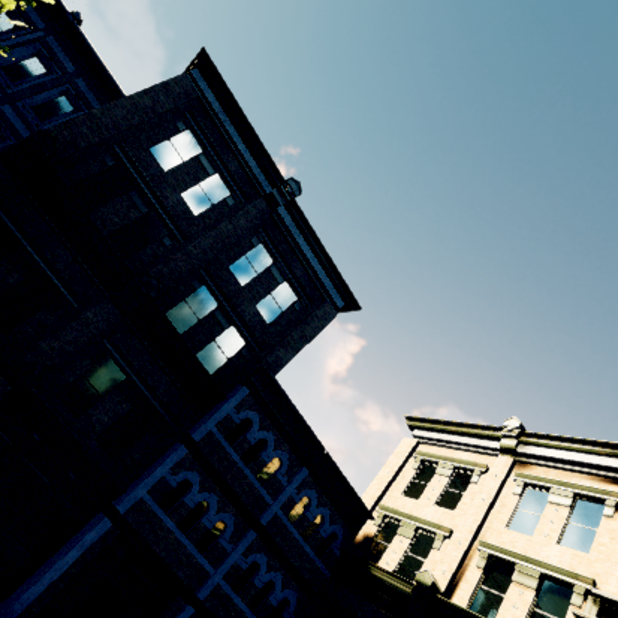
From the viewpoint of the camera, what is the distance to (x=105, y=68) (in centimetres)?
1942

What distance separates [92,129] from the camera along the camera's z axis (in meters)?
15.4

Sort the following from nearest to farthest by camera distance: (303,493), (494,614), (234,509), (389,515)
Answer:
(494,614)
(234,509)
(303,493)
(389,515)

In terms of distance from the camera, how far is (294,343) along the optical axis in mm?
19135

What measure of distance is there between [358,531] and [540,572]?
723 cm

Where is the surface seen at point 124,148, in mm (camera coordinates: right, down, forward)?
(-6048, -5321, 15975)

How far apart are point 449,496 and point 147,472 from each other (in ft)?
37.5

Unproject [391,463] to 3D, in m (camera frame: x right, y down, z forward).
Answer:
(3.81, 7.03, 22.04)

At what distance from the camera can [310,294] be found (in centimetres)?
2010

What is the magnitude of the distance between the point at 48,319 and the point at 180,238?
4.80 meters

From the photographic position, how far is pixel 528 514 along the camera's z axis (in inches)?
646

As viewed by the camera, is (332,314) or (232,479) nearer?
(232,479)

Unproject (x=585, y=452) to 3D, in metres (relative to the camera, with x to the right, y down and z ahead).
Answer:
(9.73, 5.01, 16.50)

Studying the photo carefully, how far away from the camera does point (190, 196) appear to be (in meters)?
17.5

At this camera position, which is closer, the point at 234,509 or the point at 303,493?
the point at 234,509

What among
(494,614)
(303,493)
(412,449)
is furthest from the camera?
(412,449)

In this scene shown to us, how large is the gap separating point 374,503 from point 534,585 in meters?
7.48

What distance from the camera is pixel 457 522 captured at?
57.6ft

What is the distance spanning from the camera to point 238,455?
55.6ft

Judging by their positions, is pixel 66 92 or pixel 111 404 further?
pixel 66 92

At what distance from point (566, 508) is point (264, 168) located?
16.2 m

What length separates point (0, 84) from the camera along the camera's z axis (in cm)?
1786

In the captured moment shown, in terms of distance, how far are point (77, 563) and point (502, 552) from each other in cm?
1285
